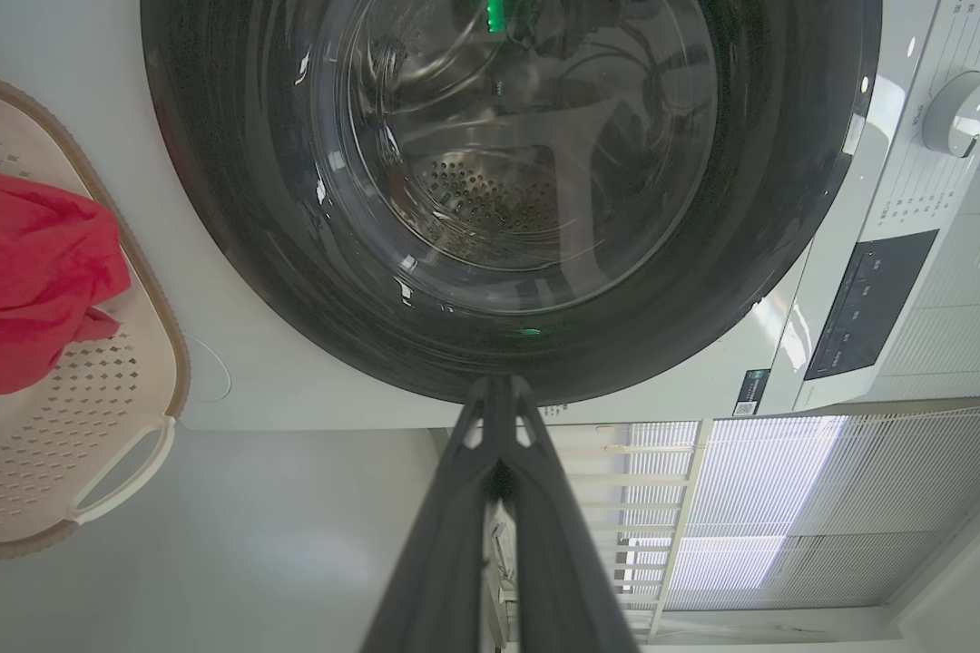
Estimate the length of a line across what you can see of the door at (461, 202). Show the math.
Actual size ≈ 46.2 cm
Edges: (191, 202), (831, 202)
Size in the image = 831 - 191 = 640 px
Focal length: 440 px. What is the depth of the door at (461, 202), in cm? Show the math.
Distance from the camera = focal length · actual size / size in the image = 440 · 46.2 / 640 = 31.8 cm
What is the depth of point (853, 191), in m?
0.321
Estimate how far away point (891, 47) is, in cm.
26.7
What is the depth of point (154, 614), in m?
0.491
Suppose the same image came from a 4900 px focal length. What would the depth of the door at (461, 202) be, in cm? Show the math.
Distance from the camera = focal length · actual size / size in the image = 4900 · 46.2 / 640 = 353.7 cm
